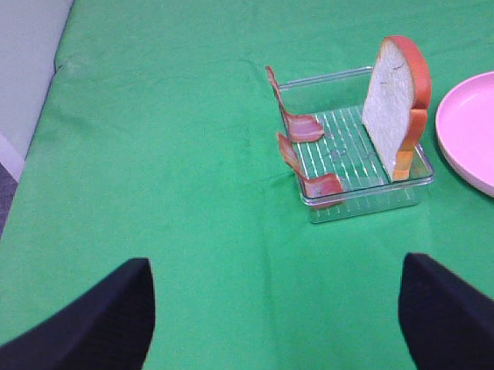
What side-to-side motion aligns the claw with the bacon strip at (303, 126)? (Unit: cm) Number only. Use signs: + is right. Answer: 4.3
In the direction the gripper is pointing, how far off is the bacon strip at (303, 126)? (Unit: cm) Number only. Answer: 43.5
